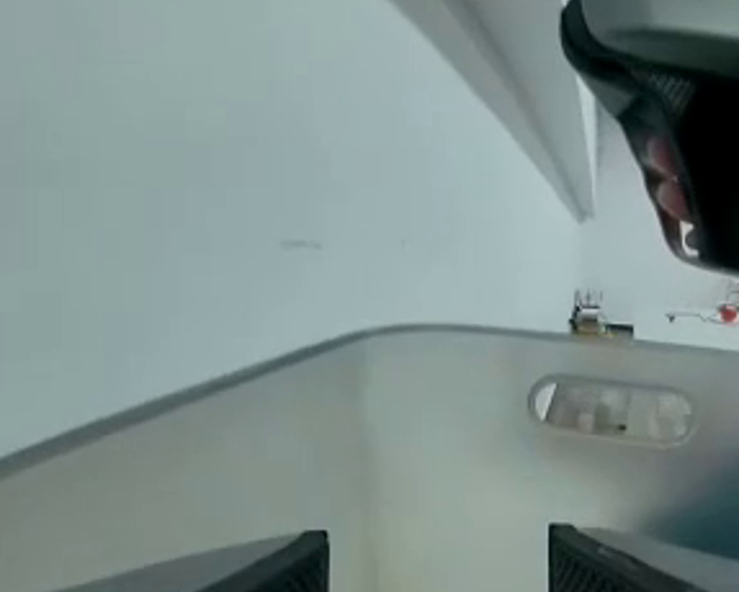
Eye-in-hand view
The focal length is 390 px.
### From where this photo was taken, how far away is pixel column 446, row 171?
577 millimeters.

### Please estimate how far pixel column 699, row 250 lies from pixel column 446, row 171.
492 millimeters.

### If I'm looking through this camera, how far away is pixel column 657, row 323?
1313 millimeters.

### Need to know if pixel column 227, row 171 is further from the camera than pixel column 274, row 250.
Nope.

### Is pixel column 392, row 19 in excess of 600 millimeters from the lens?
Nope.

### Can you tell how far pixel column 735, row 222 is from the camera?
106 millimeters.

